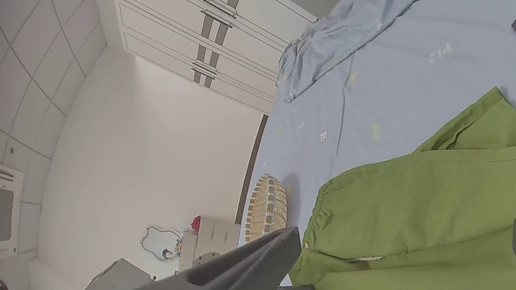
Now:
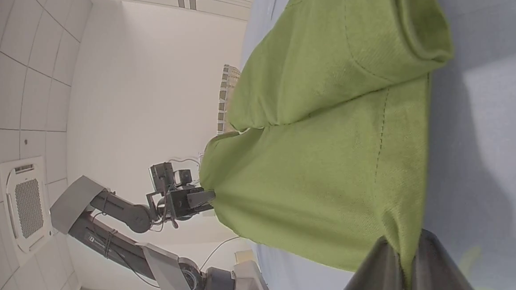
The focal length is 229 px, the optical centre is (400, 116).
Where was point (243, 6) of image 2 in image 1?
[258, 96]
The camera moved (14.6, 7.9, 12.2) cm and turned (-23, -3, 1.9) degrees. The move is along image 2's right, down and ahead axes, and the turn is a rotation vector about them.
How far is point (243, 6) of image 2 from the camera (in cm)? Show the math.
Match in image 1: (258, 96)
Lens distortion: too large to triangulate
Estimated depth ≈ 173.1 cm
